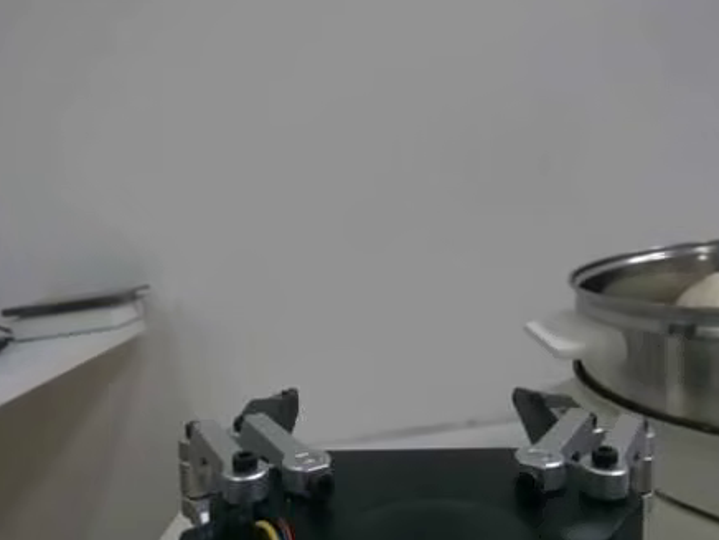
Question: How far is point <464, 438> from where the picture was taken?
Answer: 66.6 cm

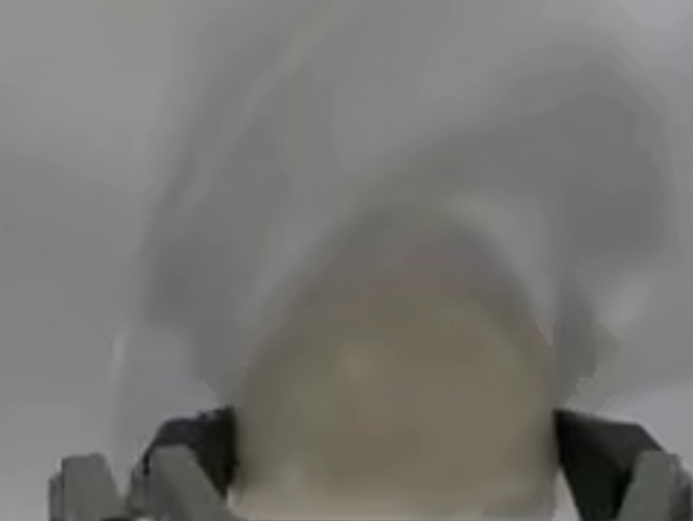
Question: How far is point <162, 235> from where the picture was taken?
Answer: 25.1 cm

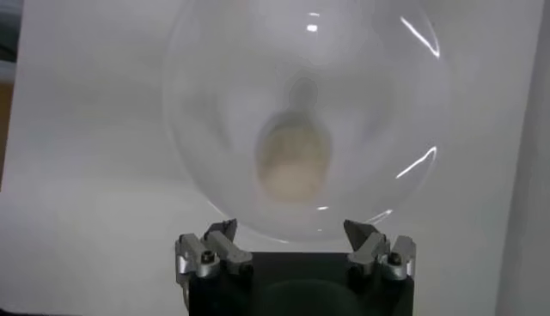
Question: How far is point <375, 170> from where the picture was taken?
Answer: 34.5 cm

